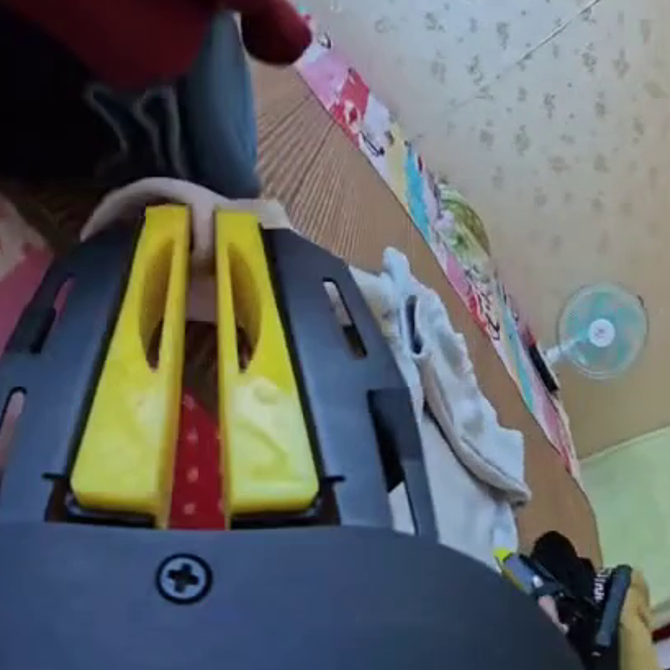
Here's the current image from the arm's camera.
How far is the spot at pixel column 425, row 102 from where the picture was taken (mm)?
Depth: 2193 mm.
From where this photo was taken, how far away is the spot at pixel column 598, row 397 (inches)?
I'd estimate 117.1 in.
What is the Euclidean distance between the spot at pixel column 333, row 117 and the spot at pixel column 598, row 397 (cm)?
Roughly 266.7 cm.
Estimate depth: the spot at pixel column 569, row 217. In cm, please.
The depth is 240.4 cm.
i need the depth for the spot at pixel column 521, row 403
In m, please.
Around 1.787 m.
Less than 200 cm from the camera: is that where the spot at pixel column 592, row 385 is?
no
